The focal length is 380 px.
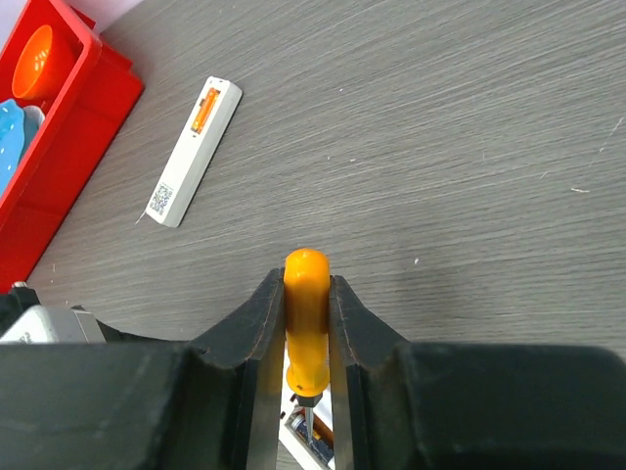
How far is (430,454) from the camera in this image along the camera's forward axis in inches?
1.15

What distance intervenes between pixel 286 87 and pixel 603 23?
226 millimetres

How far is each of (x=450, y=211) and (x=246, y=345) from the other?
19.1 centimetres

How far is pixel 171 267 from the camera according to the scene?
1.209 ft

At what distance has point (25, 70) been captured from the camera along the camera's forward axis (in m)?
0.558

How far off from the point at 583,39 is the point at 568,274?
0.136m

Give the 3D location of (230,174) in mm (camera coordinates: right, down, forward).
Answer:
(-77, -55, 353)

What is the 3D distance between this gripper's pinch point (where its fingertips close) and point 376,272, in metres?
0.115

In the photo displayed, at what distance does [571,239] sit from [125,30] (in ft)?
1.960

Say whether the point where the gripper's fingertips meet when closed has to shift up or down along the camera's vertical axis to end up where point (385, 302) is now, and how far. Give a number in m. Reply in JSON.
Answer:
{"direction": "down", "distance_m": 0.025}

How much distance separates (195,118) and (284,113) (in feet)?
0.310

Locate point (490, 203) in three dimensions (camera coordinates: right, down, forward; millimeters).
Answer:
(104, -19, 225)

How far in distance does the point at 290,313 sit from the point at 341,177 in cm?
17.2

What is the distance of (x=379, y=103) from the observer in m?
0.283

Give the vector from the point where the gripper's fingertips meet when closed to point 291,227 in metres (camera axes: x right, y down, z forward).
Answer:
(-0.015, -0.023, 0.152)

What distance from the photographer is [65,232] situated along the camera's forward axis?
1.642 ft

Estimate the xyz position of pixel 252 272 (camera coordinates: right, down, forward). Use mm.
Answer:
(-50, 31, 313)

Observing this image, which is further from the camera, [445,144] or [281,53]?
[281,53]

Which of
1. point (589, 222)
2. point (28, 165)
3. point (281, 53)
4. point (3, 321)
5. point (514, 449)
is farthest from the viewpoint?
point (28, 165)

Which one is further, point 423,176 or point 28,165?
point 28,165

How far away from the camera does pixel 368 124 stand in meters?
0.284

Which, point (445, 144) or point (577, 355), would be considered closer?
point (577, 355)

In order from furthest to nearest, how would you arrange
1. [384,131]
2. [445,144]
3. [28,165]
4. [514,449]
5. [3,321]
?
[28,165] → [384,131] → [445,144] → [3,321] → [514,449]

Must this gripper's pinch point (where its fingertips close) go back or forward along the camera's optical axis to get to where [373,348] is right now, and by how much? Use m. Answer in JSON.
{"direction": "back", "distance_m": 0.072}

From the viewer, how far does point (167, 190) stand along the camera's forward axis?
0.364 metres

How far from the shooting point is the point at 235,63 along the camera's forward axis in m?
0.385

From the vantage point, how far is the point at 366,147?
28.1cm
